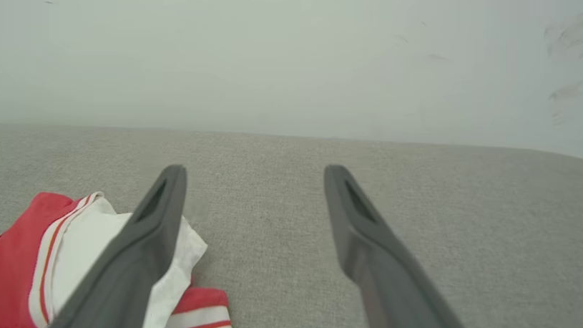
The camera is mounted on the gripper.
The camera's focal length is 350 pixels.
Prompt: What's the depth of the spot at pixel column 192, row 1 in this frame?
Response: about 53.5 cm

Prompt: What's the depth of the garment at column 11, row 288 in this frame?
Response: about 18.7 cm

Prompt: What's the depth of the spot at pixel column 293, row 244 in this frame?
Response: about 29.8 cm

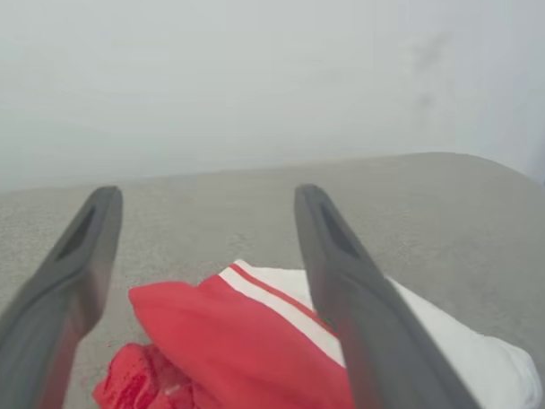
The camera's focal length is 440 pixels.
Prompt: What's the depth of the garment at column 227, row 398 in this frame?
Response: about 19.1 cm

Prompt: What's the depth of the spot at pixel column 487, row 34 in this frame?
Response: about 79.6 cm

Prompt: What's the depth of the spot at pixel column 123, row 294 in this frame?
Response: about 29.2 cm

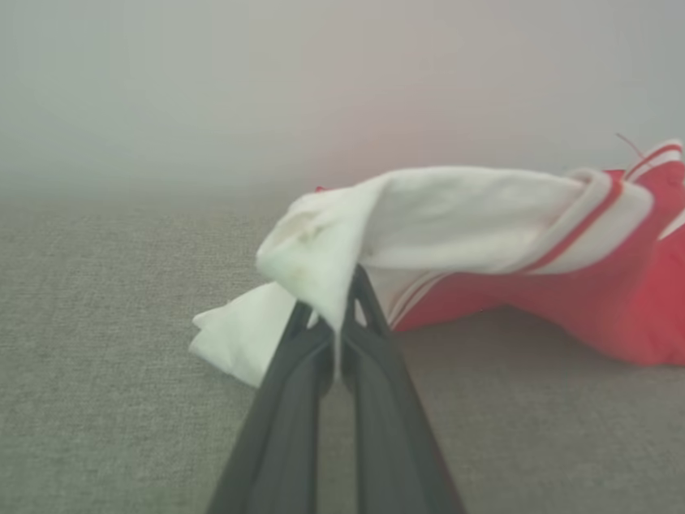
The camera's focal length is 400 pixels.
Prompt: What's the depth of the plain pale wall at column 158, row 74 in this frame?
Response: about 33.4 cm

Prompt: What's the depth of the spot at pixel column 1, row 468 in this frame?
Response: about 13.4 cm

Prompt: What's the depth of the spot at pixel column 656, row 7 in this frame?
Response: about 31.5 cm

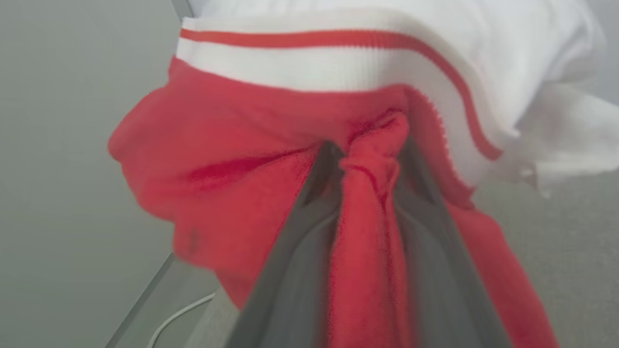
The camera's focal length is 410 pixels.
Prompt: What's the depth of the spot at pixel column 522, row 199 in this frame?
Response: about 30.9 cm

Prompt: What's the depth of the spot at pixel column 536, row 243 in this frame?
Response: about 27.7 cm

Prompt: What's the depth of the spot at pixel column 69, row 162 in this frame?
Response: about 55.5 cm

